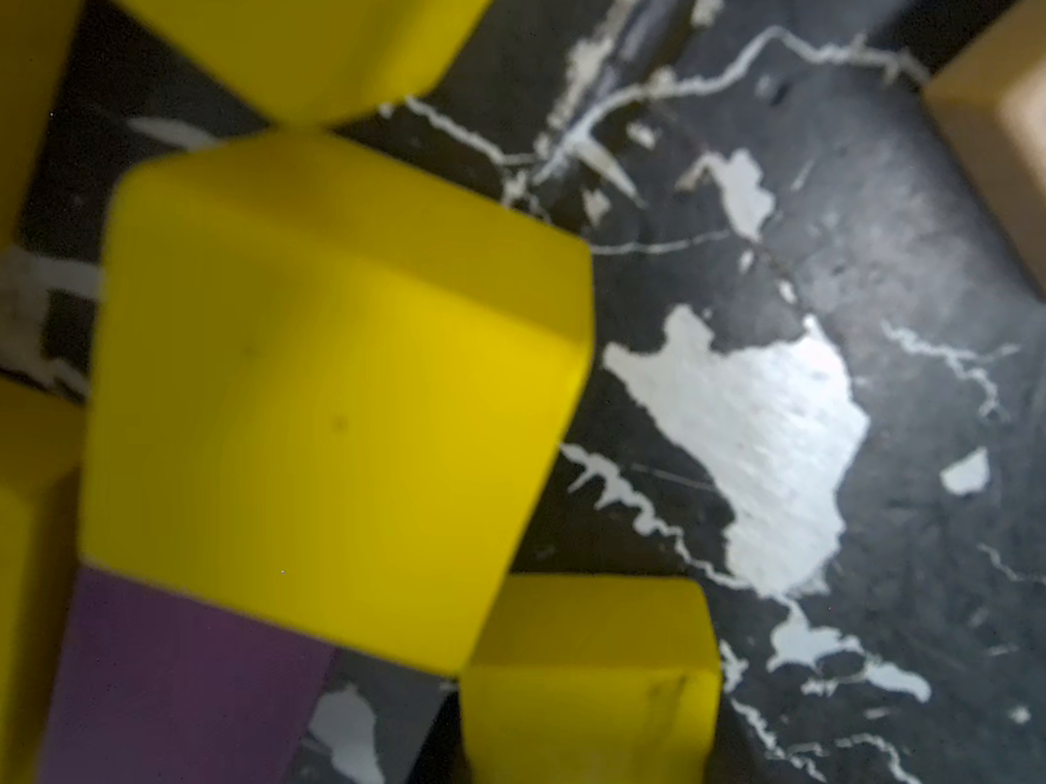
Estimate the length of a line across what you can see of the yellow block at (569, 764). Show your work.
True span ≈ 2.8 cm
Endpoints: (468, 764), (704, 764)
Span in pixels = 704 - 468 = 236 px
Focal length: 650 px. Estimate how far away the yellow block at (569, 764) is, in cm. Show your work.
Distance = focal length · true span / span in pixels = 650 · 2.8 / 236 = 7.7 cm
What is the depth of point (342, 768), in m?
0.10
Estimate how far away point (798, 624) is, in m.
0.09
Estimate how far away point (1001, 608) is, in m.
0.09
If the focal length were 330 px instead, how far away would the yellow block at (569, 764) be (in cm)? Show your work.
Distance = focal length · true span / span in pixels = 330 · 2.8 / 236 = 3.9 cm
